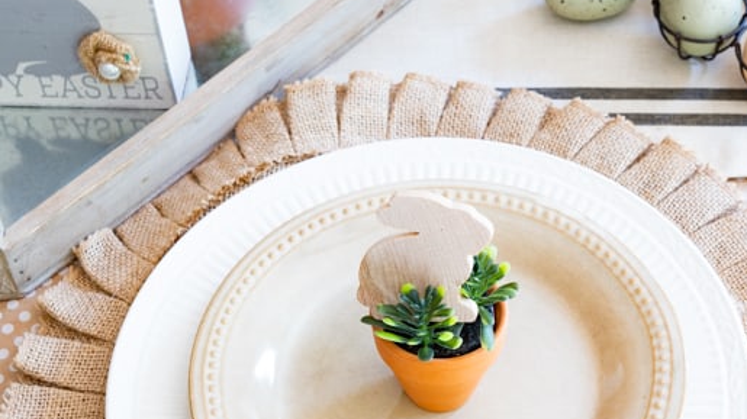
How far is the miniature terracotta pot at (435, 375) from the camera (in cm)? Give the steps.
Endpoints: (377, 351), (507, 318)
Real span ≈ 7.7 cm
Apparent span = sqrt((507 - 377)^2 + (351 - 318)^2) = 134 px
Focal length ≈ 1330 px
Depth = focal length * real span / apparent span = 1330 * 7.7 / 134 = 76.4 cm
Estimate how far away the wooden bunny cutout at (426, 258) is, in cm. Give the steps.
Endpoints: (369, 248), (487, 247)
Real span ≈ 6.5 cm
Apparent span = sqrt((487 - 369)^2 + (248 - 247)^2) = 118 px
Depth = focal length * real span / apparent span = 1330 * 6.5 / 118 = 73.3 cm
